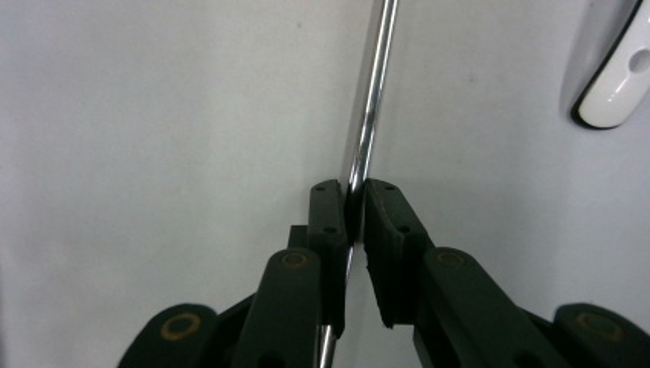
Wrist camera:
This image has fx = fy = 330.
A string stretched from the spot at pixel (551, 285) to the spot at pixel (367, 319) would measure 6.6 centimeters.
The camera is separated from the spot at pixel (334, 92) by 10.5 centimeters.
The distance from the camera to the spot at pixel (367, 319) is 11.7 centimeters.
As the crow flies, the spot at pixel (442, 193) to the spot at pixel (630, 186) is 6.6 centimeters.
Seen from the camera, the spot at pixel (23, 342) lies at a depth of 11.3 centimeters.
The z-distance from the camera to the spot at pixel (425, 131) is 10.8 centimeters.
